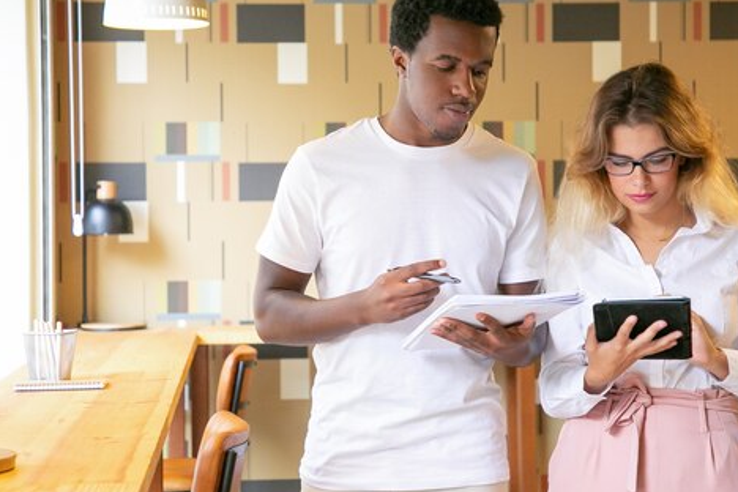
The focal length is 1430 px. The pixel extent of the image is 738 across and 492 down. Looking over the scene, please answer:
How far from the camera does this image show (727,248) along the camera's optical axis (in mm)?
2505

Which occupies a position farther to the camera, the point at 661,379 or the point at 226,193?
the point at 226,193

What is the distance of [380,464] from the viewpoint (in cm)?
236

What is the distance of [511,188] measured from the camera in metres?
2.46

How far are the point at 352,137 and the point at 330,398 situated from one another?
1.48 feet

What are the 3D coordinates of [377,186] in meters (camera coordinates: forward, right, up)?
(2.42, 0.01, 0.10)

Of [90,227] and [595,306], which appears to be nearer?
[595,306]

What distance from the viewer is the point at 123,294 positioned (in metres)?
5.55

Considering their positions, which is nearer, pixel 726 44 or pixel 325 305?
pixel 325 305

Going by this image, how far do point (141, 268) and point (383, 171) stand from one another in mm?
3251

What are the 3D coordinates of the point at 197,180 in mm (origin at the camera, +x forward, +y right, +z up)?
(5558, -665, 254)

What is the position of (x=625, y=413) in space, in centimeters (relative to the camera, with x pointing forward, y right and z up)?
(246, 44, -29)

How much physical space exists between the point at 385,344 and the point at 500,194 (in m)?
0.33

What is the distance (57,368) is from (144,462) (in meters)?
1.38

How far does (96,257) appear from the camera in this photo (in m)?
5.53

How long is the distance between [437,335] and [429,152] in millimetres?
339

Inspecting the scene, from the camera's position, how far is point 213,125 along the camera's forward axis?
18.2 ft

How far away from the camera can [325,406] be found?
2437mm

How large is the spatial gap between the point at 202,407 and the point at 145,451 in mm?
2929

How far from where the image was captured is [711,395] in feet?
8.07

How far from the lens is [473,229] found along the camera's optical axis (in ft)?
7.91
